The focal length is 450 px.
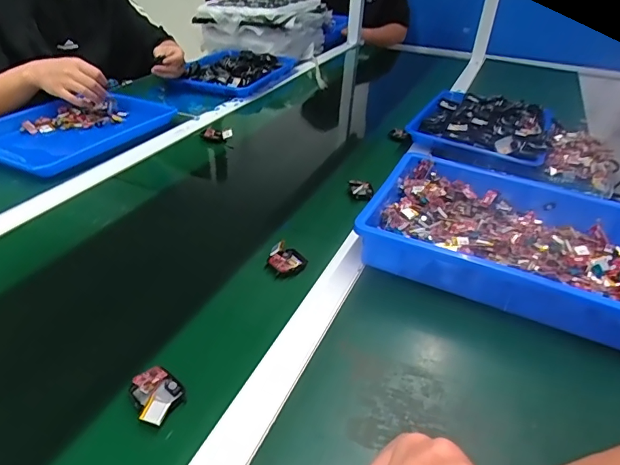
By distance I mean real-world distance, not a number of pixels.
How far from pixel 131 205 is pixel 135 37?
840 mm

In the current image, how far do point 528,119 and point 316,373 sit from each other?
75.6 centimetres

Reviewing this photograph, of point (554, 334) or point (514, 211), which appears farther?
point (514, 211)

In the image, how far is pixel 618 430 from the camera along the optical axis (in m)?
0.388

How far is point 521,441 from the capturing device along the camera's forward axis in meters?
0.386

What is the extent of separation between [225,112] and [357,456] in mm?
816

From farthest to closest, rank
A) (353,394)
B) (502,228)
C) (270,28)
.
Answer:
(270,28), (502,228), (353,394)

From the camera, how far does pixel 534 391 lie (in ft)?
1.408

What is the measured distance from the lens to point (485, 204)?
667 millimetres

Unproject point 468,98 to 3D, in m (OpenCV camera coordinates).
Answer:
(0.350, -0.296, 0.999)

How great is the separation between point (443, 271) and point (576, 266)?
0.591 ft

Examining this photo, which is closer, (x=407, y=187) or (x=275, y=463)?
(x=275, y=463)

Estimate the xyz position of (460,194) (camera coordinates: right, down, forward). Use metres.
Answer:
(0.224, -0.057, 0.671)

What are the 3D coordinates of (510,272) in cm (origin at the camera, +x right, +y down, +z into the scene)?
(21.2, 4.3, 47.5)

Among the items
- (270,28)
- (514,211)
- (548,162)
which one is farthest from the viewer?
(270,28)

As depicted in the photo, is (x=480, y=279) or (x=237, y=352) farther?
(x=480, y=279)

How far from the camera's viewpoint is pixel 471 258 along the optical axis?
492 mm

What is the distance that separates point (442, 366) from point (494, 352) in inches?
2.63

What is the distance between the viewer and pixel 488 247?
21.43 inches

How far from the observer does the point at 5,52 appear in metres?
0.954

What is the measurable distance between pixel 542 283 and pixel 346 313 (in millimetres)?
206

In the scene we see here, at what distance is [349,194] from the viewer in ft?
2.316

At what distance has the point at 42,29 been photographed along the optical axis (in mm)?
1037
